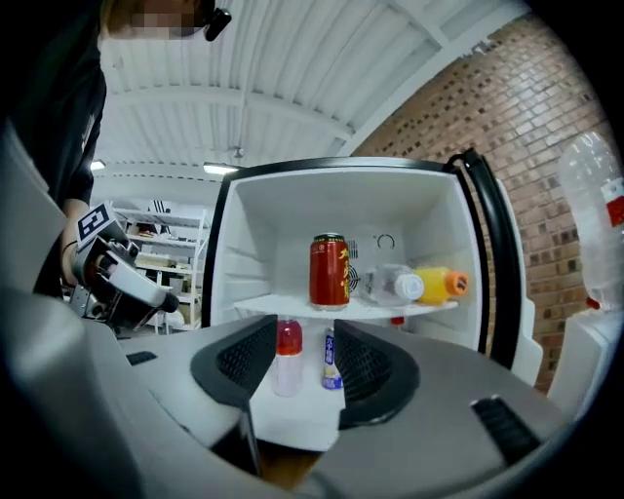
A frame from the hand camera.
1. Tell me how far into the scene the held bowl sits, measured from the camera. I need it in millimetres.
No held bowl in view.
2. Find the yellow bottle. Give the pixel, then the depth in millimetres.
[440, 284], 162 mm
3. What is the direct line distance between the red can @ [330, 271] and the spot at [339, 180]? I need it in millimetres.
145 mm.
